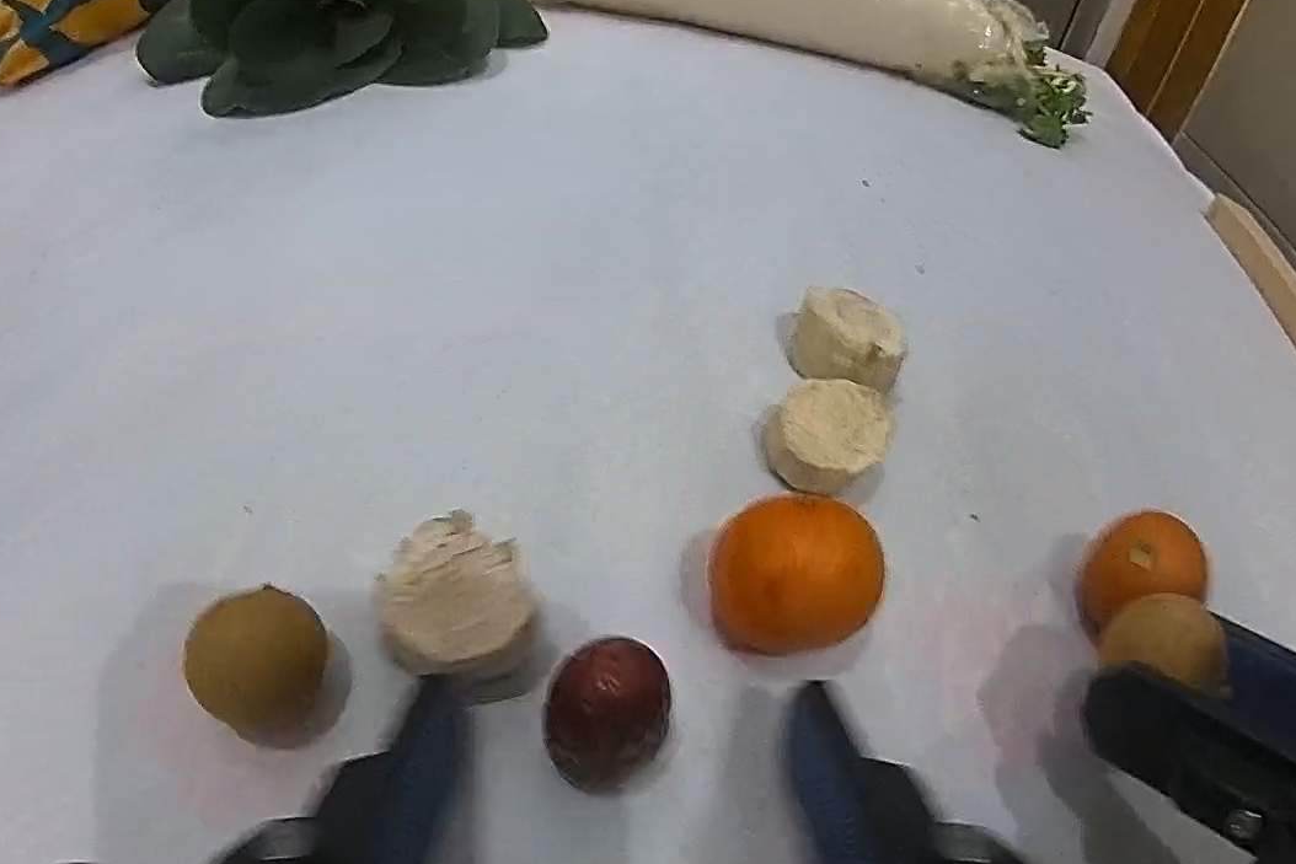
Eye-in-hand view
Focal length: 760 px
**To guide a person at the camera from the longan to the red date, do I say go left or right?**
Left

**After rotating the image 180 degrees, would the orange at pixel column 797, row 574 be shown lower than the red date?**
Yes

**Moving sideways, through which edge could the longan leave the frame only after the longer trip: left or right?**
Left

**Along the image's horizontal, which way should someone push the pale cut chunk to move it toward the orange at pixel column 797, row 574, left or right?**
Right

**Sweeping upward from the bottom border of the picture, would the orange at pixel column 797, row 574 be reached before the red date?**
No

